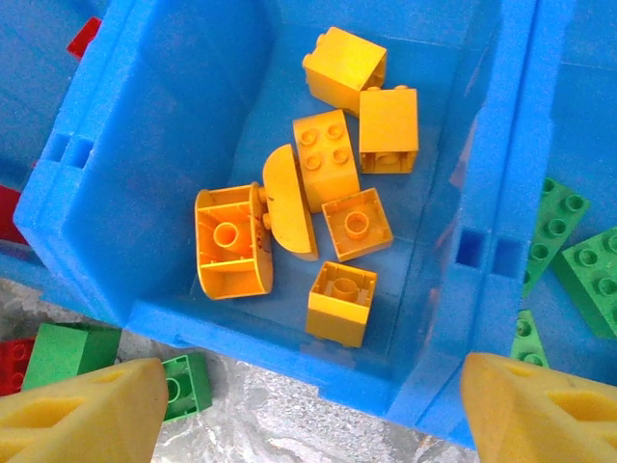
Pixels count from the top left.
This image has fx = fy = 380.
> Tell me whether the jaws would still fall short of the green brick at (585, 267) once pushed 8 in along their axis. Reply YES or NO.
NO
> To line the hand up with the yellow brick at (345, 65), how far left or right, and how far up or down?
0.8 in to the right and 2.6 in up to line up with the yellow brick at (345, 65).
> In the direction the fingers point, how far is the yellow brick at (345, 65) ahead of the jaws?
About 6.8 in.
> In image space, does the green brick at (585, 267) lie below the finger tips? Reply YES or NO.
NO.
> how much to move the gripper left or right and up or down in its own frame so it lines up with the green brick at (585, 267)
The in-plane displacement from the gripper axis to the green brick at (585, 267) amounts to 5.4 in to the right and 1.0 in down.
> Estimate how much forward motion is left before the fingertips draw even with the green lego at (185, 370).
3.6 in ahead.
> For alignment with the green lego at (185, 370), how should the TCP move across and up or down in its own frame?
Aligning the claw with the green lego at (185, 370) in gripper coordinates takes 2.8 in to the left and 3.6 in down.
